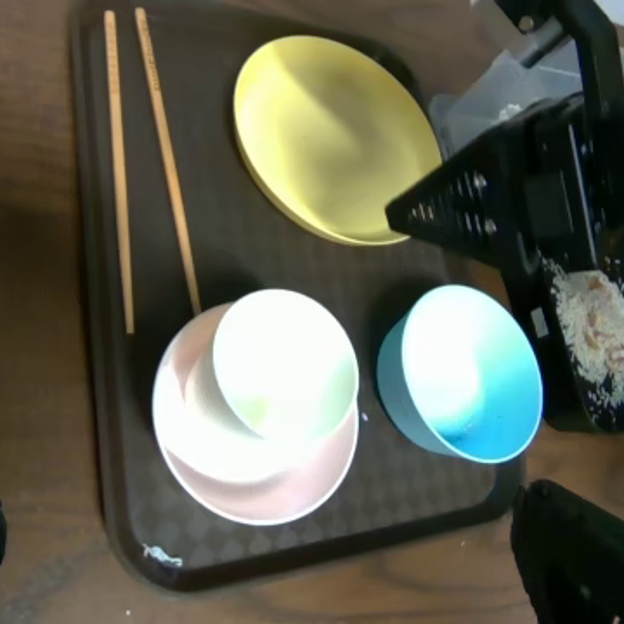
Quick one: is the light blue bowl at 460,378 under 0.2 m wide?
yes
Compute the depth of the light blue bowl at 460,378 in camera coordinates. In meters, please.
~0.415 m
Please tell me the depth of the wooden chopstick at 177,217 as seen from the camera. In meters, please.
~0.368 m
